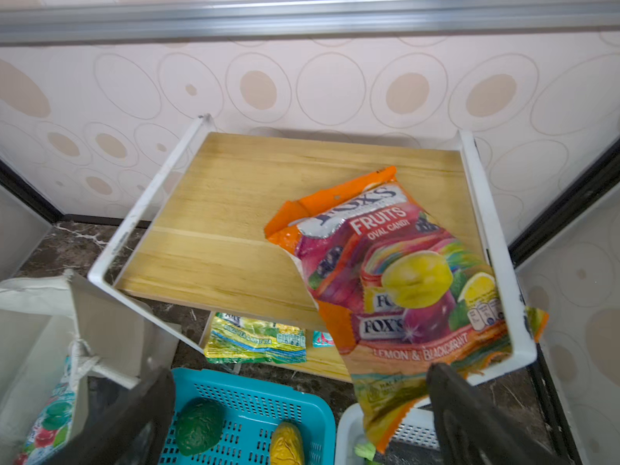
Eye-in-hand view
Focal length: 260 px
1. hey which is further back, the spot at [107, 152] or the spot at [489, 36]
the spot at [107, 152]
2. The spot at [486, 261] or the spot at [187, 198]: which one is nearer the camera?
the spot at [486, 261]
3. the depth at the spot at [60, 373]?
15.7 inches
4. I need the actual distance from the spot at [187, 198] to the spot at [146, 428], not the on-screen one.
8.3 inches
